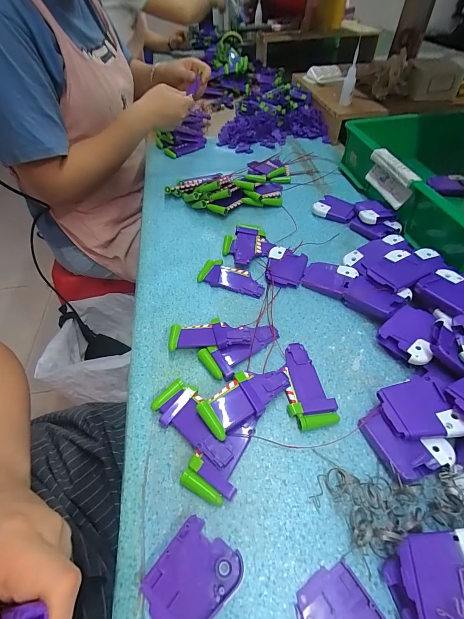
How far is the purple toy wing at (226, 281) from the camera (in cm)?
40.7
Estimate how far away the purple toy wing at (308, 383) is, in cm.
30.1
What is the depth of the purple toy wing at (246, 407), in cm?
28.7
